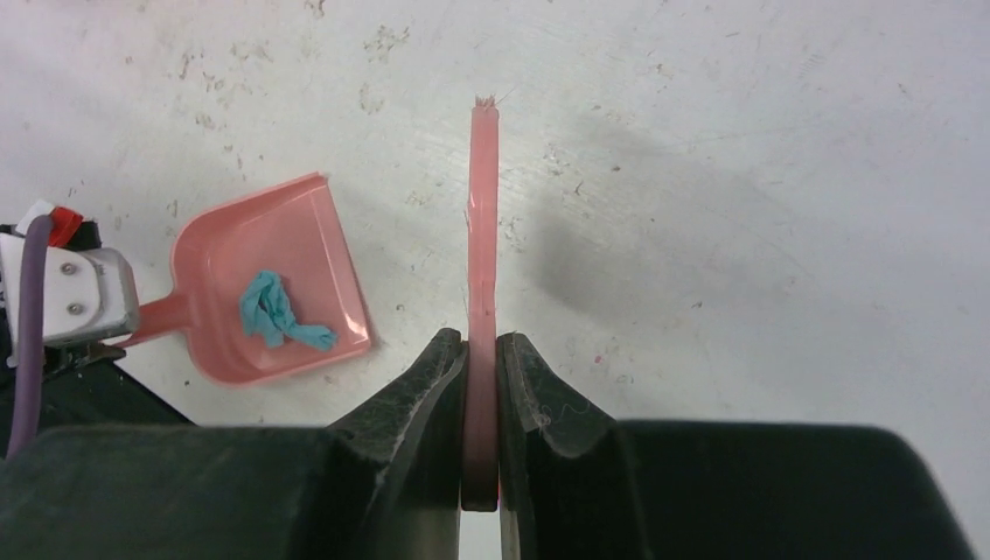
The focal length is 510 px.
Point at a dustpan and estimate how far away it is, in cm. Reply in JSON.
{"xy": [273, 232], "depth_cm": 40.5}
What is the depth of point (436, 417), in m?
0.085
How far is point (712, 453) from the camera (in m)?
0.032
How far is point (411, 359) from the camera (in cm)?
37.8
